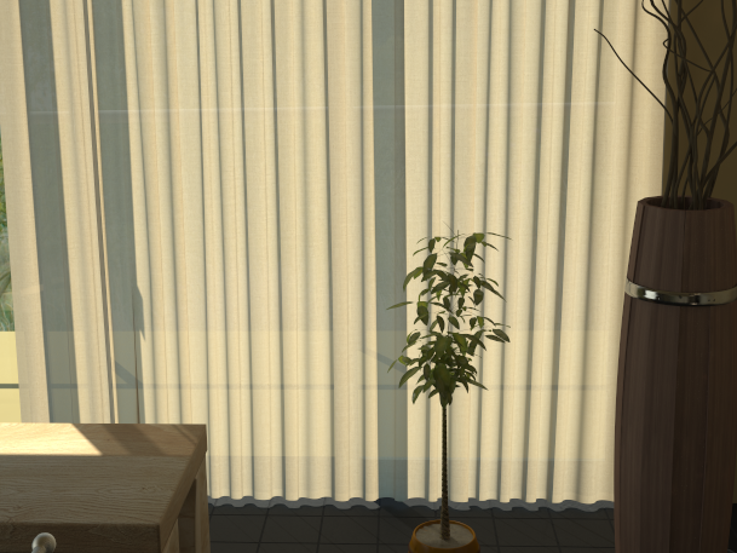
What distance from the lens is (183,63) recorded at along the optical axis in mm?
2770

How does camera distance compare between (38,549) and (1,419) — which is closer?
(38,549)

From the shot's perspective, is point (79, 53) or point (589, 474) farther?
point (589, 474)

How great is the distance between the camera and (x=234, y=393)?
297 centimetres

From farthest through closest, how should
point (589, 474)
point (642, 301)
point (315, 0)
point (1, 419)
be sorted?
point (1, 419) > point (589, 474) > point (315, 0) > point (642, 301)

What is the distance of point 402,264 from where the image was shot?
286cm

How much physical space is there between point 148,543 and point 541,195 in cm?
135

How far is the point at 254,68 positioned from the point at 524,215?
0.81m

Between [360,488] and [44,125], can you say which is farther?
[360,488]

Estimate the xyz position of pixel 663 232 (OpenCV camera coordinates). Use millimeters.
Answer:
(570, -85, 2100)

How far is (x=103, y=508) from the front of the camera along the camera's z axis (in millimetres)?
2147

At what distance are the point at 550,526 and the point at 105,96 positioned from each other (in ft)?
5.40

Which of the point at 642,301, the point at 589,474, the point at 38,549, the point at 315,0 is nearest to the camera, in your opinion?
the point at 38,549

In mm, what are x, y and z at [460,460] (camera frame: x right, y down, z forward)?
(251, 505, 2992)

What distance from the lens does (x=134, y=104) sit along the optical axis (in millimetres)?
2803

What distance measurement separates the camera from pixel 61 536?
209 centimetres

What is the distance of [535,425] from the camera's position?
2.96 metres

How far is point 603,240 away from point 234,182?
981mm

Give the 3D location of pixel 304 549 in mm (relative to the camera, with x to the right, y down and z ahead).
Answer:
(-167, 705, 2804)

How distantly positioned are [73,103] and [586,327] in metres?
1.49

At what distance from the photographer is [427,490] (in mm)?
3022

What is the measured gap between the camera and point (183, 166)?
2.84 meters

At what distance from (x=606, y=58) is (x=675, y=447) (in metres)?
1.05
